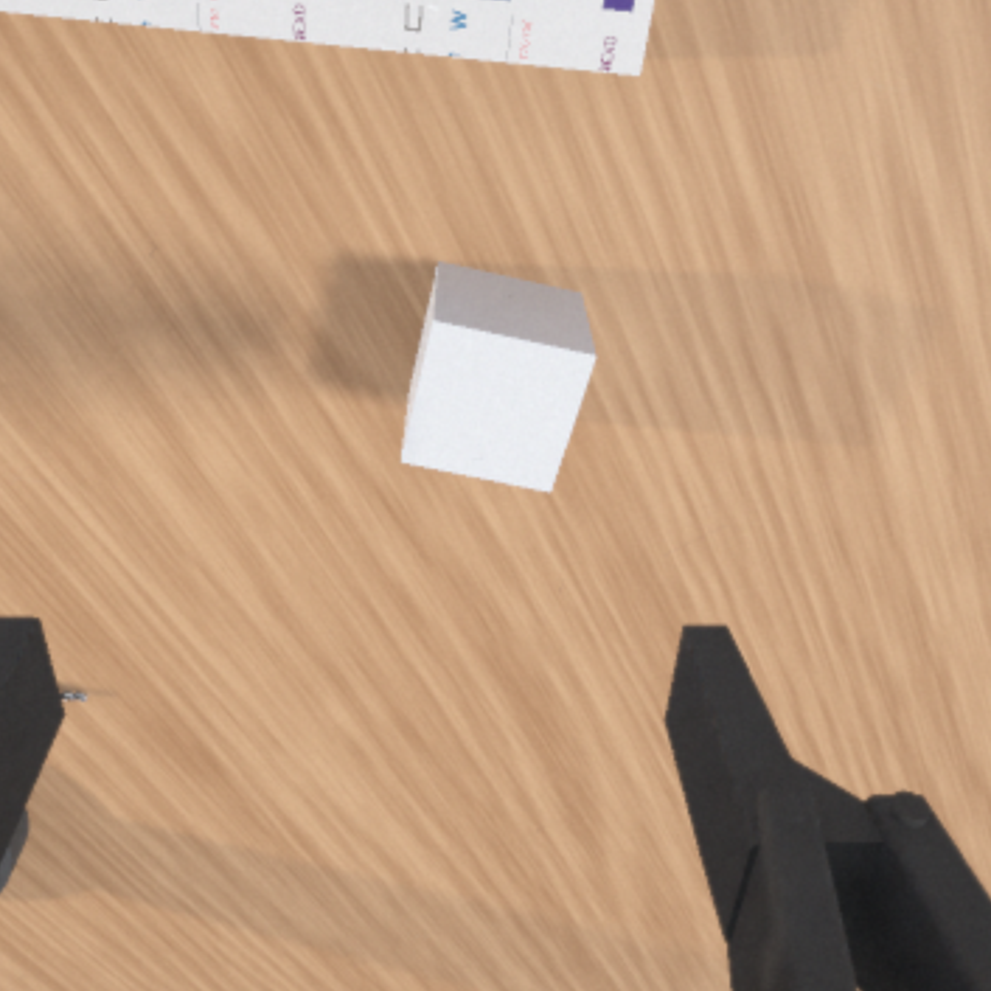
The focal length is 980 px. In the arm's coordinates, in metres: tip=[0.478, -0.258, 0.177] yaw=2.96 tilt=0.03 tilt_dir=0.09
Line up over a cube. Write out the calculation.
Cube: pixel (498, 377)
Where the gripper would land: (407, 353)
Gap right in the picture ≈ 0.023 m
Gap up in the picture ≈ 0.012 m (measured in the arm's xy plane; from this camera angle, the point appears below the landing spot)
Picture right, in the arm's axes = (cos(yaw), sin(yaw)) = (cos(2.96), sin(2.96)) = (-0.984, 0.181)
Picture up, in the arm's axes = (-sin(yaw), cos(yaw)) = (-0.181, -0.984)
Move = gap right × picture right + gap up × picture up = 0.023 × (-0.984, 0.181) + 0.012 × (-0.181, -0.984) = (-0.025, -0.008) m
Goal = tip + move = (0.478, -0.258) + (-0.025, -0.008) = (0.453, -0.266) m
Distance to move = √((-0.025)² + (-0.008)²) = 0.026 m
Already lined up (within 0.02 m)? 0.026 ≥ 0.02, so no
